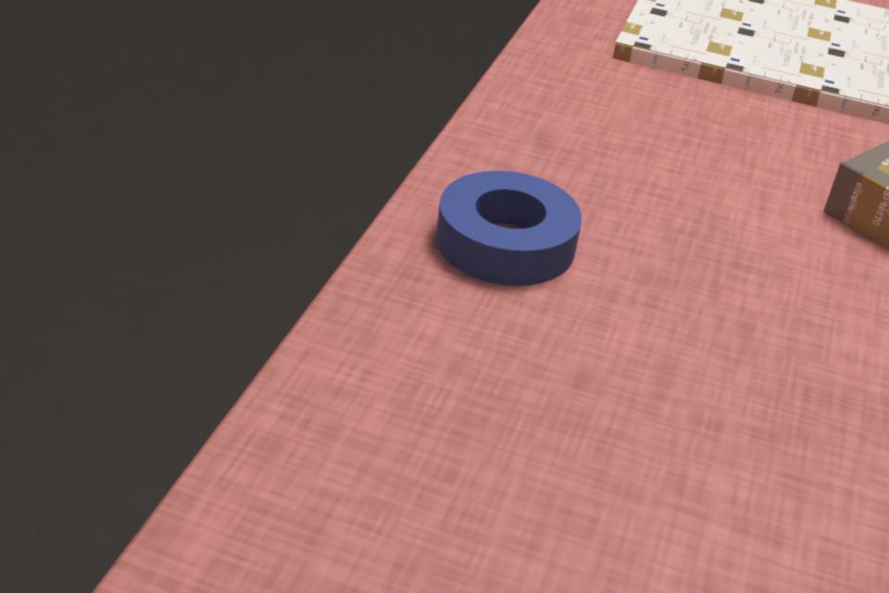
Judging by depth only, is the surface at 93,579 nearer to the viewer than the surface at 679,20?
nope
Find the distance between the surface at 847,145 and the camera. Reply in plain English.
About 647 millimeters.
Depth reading at the surface at 383,156? Reply in plain English.
Roughly 1956 millimeters.
Looking at this photo, what's the depth of the surface at 653,55? Reply in plain English.
Maybe 694 millimeters.
What is the depth value of the surface at 795,77? Reply in plain English.
About 684 millimeters from the camera.
Give me the depth of the surface at 184,310. Reply in plain English.
I'd estimate 1589 millimeters.
